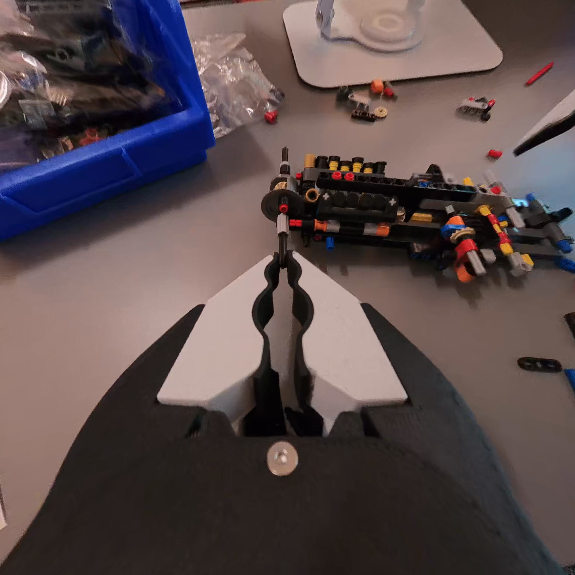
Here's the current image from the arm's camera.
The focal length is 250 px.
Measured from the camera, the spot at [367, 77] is 0.27 metres away.
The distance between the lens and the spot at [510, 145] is 0.24 metres.
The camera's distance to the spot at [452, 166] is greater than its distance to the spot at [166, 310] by 0.05 metres.
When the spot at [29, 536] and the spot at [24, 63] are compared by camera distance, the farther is the spot at [24, 63].
